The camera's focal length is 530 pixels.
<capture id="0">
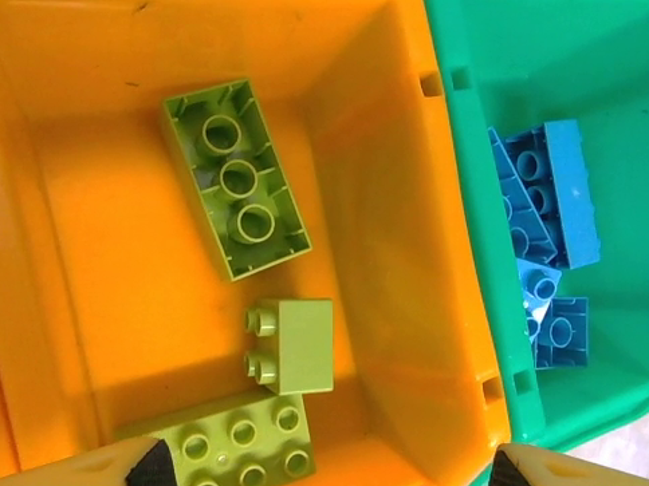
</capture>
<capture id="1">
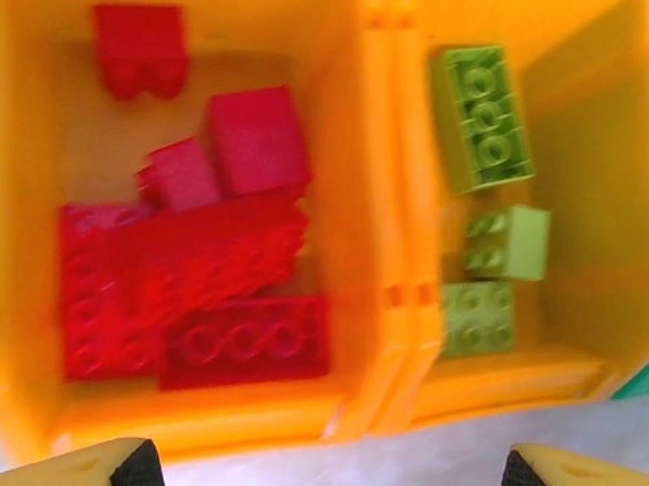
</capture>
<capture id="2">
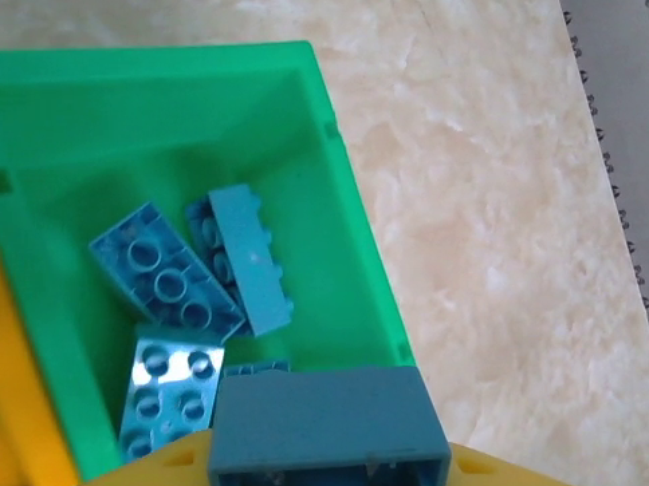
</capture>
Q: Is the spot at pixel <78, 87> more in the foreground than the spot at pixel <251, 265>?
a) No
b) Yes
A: b)
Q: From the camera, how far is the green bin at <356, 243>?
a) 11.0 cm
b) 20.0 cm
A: b)
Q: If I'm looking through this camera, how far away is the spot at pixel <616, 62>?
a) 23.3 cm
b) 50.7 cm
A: b)
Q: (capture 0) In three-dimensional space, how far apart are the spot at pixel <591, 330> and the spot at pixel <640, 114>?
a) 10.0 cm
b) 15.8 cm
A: a)
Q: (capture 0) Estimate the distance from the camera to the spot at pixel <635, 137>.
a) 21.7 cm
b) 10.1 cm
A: a)
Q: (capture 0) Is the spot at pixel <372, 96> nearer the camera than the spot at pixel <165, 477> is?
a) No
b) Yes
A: a)
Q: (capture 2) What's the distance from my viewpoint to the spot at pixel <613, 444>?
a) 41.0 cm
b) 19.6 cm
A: a)
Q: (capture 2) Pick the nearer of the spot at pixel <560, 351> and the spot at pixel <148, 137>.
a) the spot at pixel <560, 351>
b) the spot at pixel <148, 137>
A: b)
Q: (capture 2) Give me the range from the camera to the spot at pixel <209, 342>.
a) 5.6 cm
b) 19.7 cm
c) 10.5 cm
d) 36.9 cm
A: b)
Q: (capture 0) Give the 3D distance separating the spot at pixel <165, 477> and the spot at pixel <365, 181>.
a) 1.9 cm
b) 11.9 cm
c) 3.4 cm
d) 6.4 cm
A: b)
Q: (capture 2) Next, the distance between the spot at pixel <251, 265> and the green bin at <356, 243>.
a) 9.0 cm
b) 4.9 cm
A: b)
